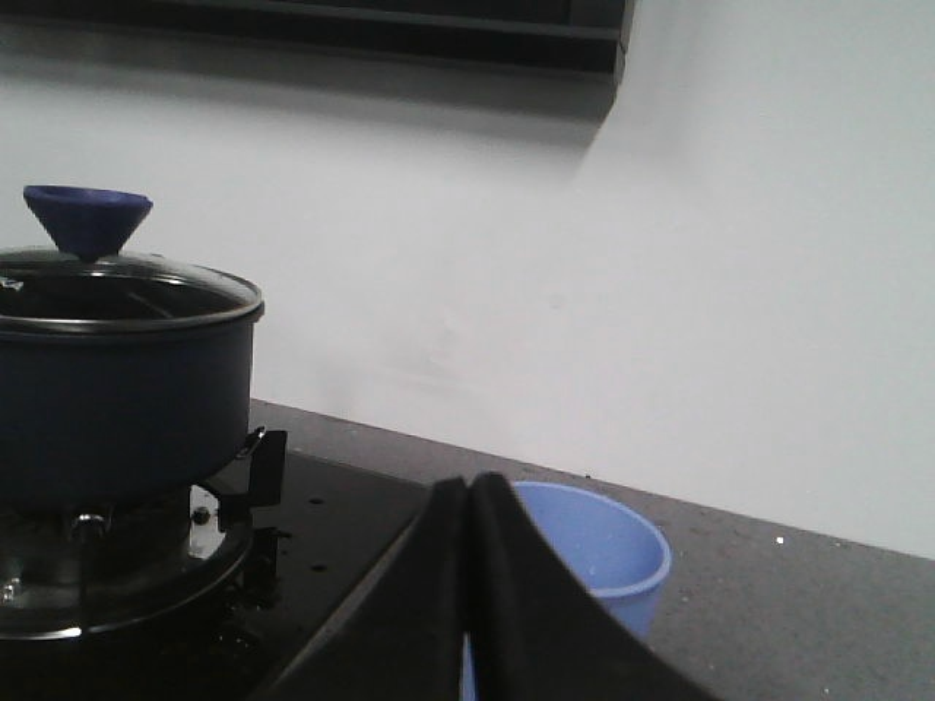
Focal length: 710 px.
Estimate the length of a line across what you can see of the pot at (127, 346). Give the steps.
Real span ≈ 15.6 cm
Edge pixels: (131, 194), (131, 500)
Span in the image = 500 - 194 = 306 px
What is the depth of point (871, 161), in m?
0.500
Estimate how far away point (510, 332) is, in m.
0.595
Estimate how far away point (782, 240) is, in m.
0.524
